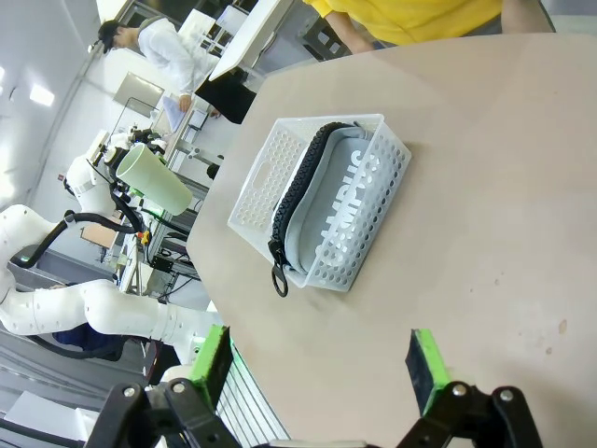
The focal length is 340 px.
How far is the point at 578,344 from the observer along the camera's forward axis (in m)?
0.184

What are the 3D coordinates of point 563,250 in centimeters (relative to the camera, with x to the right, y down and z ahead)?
(22.0, 1.7, 21.9)

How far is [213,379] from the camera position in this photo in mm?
105

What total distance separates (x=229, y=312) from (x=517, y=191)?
53.4cm

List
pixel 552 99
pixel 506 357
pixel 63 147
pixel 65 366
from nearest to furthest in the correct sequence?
pixel 506 357
pixel 552 99
pixel 65 366
pixel 63 147

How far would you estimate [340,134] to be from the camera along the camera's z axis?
399 mm

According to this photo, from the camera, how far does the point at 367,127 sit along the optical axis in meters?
0.394

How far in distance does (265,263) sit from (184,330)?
412 millimetres

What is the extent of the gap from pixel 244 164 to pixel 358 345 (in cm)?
59.5

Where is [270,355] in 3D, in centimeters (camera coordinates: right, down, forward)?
(-4.3, 18.8, 48.6)

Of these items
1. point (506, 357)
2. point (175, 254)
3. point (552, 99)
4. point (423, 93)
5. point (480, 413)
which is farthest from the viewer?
point (175, 254)

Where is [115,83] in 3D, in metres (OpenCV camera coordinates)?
(-2.381, -1.903, 3.636)

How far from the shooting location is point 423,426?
0.263 feet

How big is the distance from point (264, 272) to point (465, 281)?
1.204ft

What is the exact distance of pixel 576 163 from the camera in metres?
0.227

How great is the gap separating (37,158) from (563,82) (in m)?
4.898

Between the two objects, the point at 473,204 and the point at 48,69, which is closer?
the point at 473,204

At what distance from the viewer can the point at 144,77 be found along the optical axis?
3.753m

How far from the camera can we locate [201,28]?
305.4 centimetres

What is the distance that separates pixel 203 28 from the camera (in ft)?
10.033

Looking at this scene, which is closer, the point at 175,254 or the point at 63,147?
the point at 175,254

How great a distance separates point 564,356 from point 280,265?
1.024 ft

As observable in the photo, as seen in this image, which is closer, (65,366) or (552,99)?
(552,99)
